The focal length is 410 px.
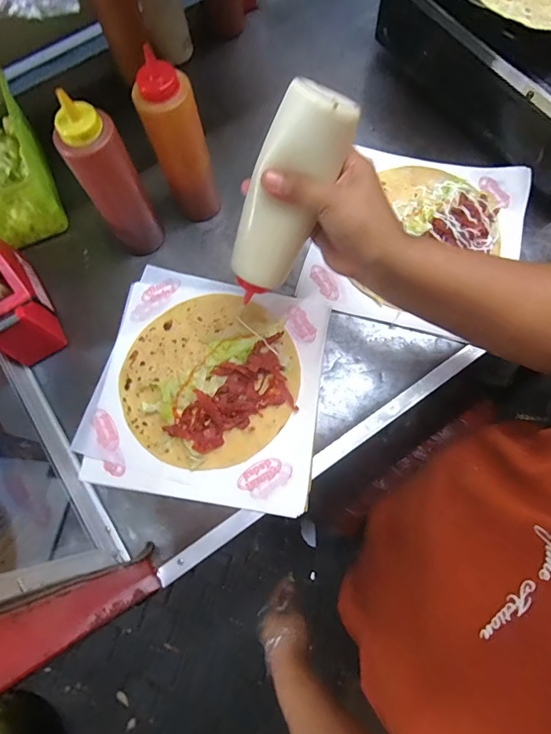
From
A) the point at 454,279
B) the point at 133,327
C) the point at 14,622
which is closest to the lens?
the point at 14,622

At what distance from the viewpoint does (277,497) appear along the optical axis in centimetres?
44.5

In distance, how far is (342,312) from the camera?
0.510m

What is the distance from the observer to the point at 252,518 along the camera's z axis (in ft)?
1.460

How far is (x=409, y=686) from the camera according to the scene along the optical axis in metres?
0.236

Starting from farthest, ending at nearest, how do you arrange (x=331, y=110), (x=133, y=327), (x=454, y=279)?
(x=133, y=327)
(x=454, y=279)
(x=331, y=110)

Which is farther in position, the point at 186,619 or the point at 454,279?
the point at 186,619

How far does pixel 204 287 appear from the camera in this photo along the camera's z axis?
0.527 m

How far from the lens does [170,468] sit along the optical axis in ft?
1.526

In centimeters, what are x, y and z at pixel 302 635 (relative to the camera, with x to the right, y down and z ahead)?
(3.9, 38.7, 58.7)

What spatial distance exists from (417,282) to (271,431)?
22.7cm

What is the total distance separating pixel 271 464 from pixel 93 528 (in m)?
0.204

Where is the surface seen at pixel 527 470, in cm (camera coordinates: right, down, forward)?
(17.7, 7.3, 28.6)

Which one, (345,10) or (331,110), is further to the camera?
(345,10)

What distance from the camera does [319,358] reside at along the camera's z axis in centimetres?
49.7

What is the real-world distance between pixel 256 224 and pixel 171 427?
24.3 centimetres

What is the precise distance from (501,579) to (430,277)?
0.233 meters

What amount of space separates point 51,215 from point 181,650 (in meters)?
1.403

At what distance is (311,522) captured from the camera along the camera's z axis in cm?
140.4

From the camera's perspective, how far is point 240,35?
0.660m

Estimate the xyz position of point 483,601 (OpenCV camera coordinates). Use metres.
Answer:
(0.123, 0.139, 0.241)

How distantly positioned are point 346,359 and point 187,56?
0.556 metres
